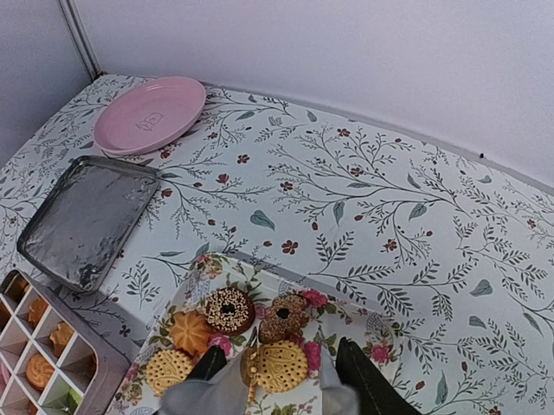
EE-frame delta to the divided box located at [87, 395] = left 15.3 centimetres; down 12.1 centimetres; forward 2.6 centimetres
L/R of the flowered tray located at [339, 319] w.r.t. gripper = right
remaining stroke from the fingertips to the flowered tray = 12.1 centimetres
